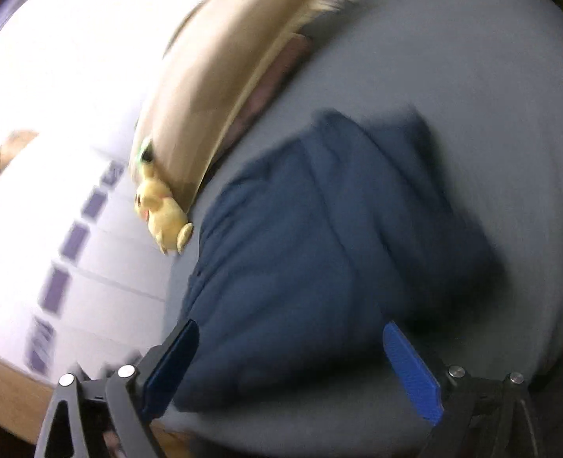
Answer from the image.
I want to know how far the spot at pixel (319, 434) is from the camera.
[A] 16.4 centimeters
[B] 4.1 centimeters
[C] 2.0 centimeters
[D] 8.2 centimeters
A
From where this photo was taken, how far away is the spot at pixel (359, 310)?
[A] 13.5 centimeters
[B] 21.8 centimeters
A
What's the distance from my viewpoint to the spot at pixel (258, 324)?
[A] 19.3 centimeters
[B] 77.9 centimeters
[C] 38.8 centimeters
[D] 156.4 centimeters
A
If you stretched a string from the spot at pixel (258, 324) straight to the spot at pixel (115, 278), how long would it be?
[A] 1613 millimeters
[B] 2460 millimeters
A
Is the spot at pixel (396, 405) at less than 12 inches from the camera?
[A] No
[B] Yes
B
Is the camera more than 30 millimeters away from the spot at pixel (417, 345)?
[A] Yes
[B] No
A
